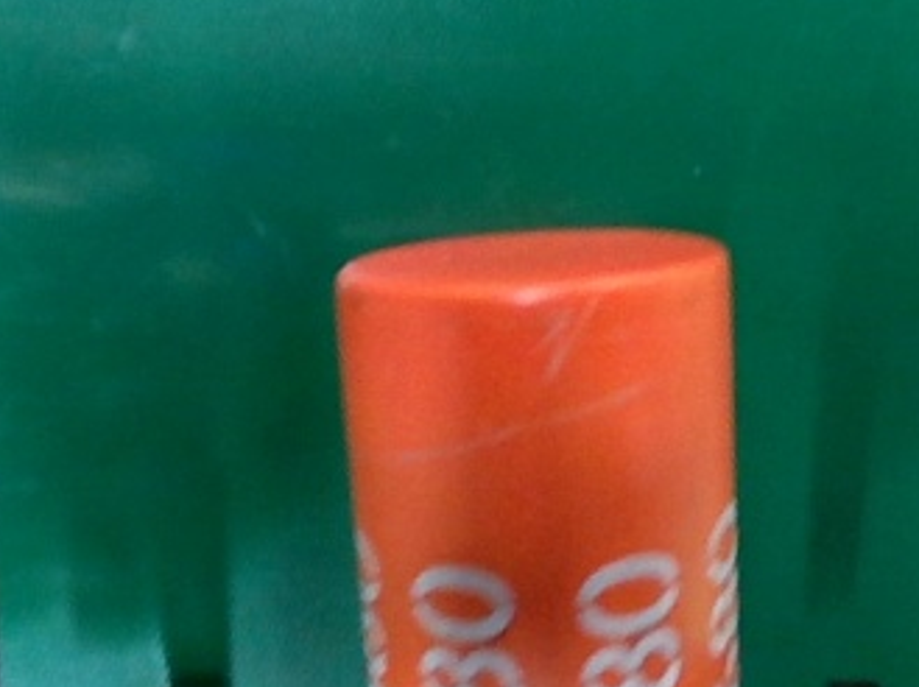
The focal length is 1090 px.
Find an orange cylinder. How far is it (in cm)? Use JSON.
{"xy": [540, 417], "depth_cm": 11.4}
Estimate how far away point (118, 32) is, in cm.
13.2
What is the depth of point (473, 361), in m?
0.113
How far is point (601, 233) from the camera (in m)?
0.144
